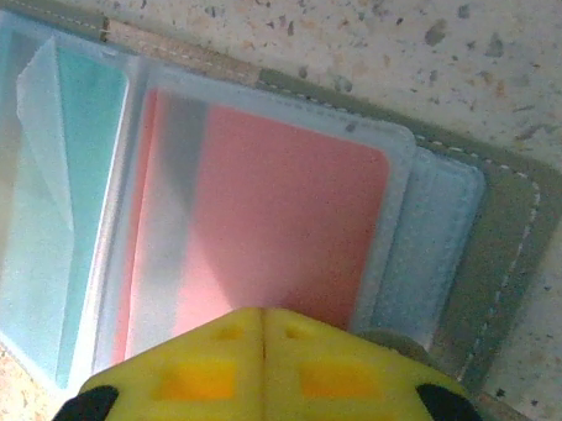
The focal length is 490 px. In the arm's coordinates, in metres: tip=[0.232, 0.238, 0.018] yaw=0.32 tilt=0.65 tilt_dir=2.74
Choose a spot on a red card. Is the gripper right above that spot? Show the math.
Red card: pixel (269, 211)
Going straight down, the gripper lands at: (290, 315)
Offset right in the image ≈ -0.001 m
Offset up in the image ≈ 0.023 m
Image right, in the arm's axes = (cos(yaw), sin(yaw)) = (cos(0.32), sin(0.32)) = (0.949, 0.315)
Image up, in the arm's axes = (-sin(yaw), cos(yaw)) = (-0.315, 0.949)
Move = offset right * image right + offset up * image up = -0.001 * (0.949, 0.315) + 0.023 * (-0.315, 0.949) = (-0.008, 0.022) m
Goal = tip + move = (0.232, 0.238) + (-0.008, 0.022) = (0.224, 0.260) m
Length of the move = sqrt((-0.008)^2 + 0.022^2) = 0.023 m
Lined up (within 0.02 m)? 0.023 >= 0.02, so no
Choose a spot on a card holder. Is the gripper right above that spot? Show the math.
Card holder: pixel (504, 224)
Going straight down, the gripper lands at: (290, 315)
Offset right in the image ≈ 0.040 m
Offset up in the image ≈ 0.023 m
Image right, in the arm's axes = (cos(yaw), sin(yaw)) = (cos(0.32), sin(0.32)) = (0.949, 0.315)
Image up, in the arm's axes = (-sin(yaw), cos(yaw)) = (-0.315, 0.949)
Move = offset right * image right + offset up * image up = 0.040 * (0.949, 0.315) + 0.023 * (-0.315, 0.949) = (0.031, 0.034) m
Goal = tip + move = (0.232, 0.238) + (0.031, 0.034) = (0.263, 0.272) m
Length of the move = sqrt(0.031^2 + 0.034^2) = 0.046 m
Lined up (within 0.02 m)? 0.046 >= 0.02, so no
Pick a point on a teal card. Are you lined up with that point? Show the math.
Teal card: pixel (47, 187)
Going straight down, the gripper lands at: (290, 315)
Offset right in the image ≈ -0.067 m
Offset up in the image ≈ 0.025 m
Image right, in the arm's axes = (cos(yaw), sin(yaw)) = (cos(0.32), sin(0.32)) = (0.949, 0.315)
Image up, in the arm's axes = (-sin(yaw), cos(yaw)) = (-0.315, 0.949)
Move = offset right * image right + offset up * image up = -0.067 * (0.949, 0.315) + 0.025 * (-0.315, 0.949) = (-0.071, 0.003) m
Goal = tip + move = (0.232, 0.238) + (-0.071, 0.003) = (0.161, 0.241) m
Length of the move = sqrt((-0.071)^2 + 0.003^2) = 0.071 m
Lined up (within 0.02 m)? 0.071 >= 0.02, so no
